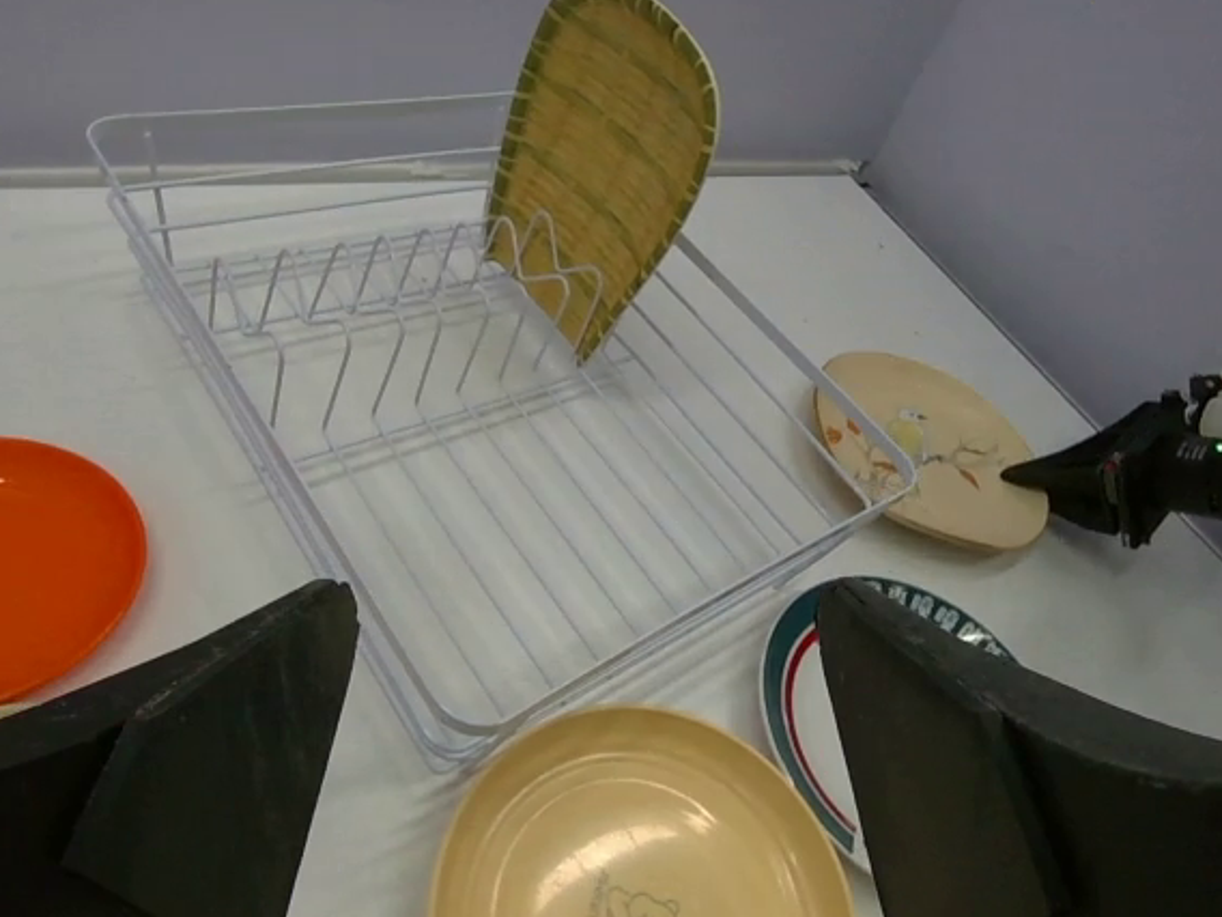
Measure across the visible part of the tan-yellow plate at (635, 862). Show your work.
Actual size ≈ 19.0 cm
Opposite edges: (442, 855), (835, 855)
Size in the image = 835 - 442 = 393 px
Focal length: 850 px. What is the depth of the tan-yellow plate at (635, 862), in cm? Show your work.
Depth = focal length × actual size / size in the image = 850 × 19.0 / 393 = 41.1 cm
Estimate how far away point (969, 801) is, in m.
0.089
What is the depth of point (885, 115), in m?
0.952
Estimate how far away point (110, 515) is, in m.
0.426
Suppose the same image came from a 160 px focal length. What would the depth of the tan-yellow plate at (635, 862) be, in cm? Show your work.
Depth = focal length × actual size / size in the image = 160 × 19.0 / 393 = 7.7 cm
